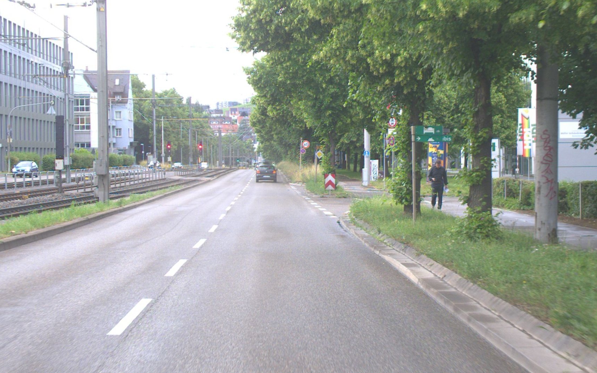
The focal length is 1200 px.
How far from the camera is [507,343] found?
1029cm

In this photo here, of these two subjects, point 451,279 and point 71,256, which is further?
point 71,256

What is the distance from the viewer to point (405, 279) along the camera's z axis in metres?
16.8

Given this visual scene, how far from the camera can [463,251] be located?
690 inches

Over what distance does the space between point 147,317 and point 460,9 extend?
7710mm

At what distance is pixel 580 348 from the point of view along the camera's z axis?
9.20 meters

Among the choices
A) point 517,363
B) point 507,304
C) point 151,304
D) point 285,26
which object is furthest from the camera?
point 285,26

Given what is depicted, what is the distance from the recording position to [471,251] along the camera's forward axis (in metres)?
17.6

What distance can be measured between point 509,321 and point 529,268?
456cm

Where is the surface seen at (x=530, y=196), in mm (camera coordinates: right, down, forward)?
(7829, 345, 40506)

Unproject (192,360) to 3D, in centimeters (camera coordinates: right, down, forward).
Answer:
(-85, 138, 956)

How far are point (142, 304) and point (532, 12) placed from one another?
8033 mm

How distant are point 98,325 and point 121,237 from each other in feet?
44.7

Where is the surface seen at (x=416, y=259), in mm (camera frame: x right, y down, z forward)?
(1874, 1145, 18984)

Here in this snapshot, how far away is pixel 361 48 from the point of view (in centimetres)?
2742

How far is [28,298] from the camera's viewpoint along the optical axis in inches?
540

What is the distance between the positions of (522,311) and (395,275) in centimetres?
589

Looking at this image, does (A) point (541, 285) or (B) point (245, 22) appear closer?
(A) point (541, 285)

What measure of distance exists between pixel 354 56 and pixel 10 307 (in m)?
15.9

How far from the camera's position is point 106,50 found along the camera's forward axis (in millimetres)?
40834

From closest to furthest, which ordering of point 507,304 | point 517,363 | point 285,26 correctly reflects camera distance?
1. point 517,363
2. point 507,304
3. point 285,26

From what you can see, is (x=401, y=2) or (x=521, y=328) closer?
(x=521, y=328)

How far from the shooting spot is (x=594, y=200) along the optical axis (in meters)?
32.4
